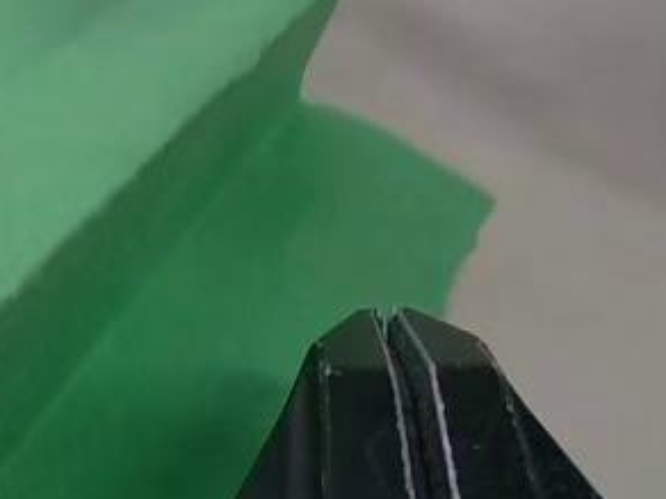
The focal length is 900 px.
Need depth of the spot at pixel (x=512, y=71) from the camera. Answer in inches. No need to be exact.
7 inches
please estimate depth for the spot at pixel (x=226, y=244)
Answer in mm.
134 millimetres
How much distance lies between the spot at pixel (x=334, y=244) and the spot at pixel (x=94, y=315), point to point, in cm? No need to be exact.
5 centimetres
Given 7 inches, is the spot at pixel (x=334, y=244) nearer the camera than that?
yes
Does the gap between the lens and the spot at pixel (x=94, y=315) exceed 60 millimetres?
yes
